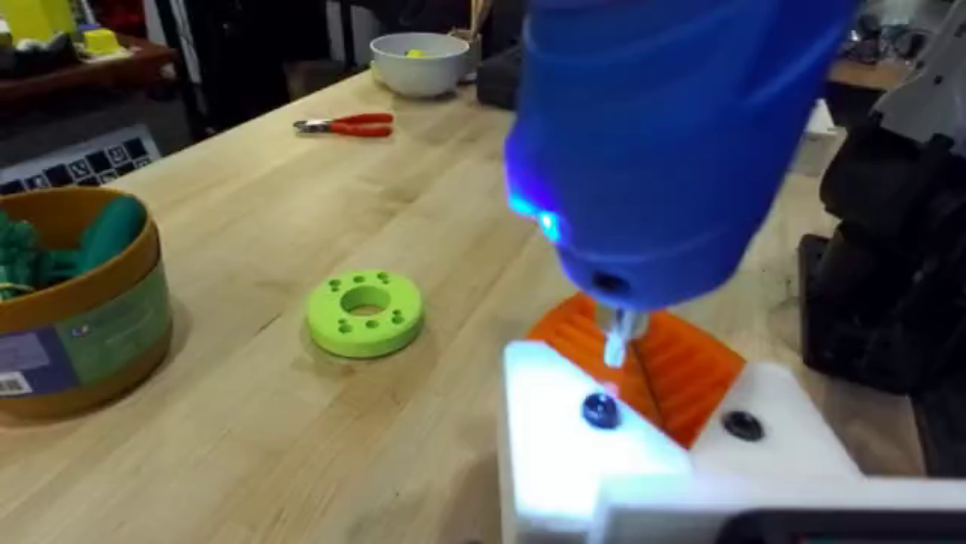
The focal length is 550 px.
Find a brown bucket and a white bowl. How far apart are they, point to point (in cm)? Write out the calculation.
Brown bucket: pixel (85, 331), depth ~ 31.9 cm
White bowl: pixel (424, 76), depth ~ 81.7 cm
Difference across the image ~ 36.2 cm
Depth difference = 81.7 - 31.9 = 49.8 cm
Straight-line distance = sqrt(difference across the image**2 + depth difference**2) = sqrt(36.2**2 + 49.8**2) = 61.6 cm
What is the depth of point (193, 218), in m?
0.553
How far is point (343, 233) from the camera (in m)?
0.539
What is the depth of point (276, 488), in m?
0.314
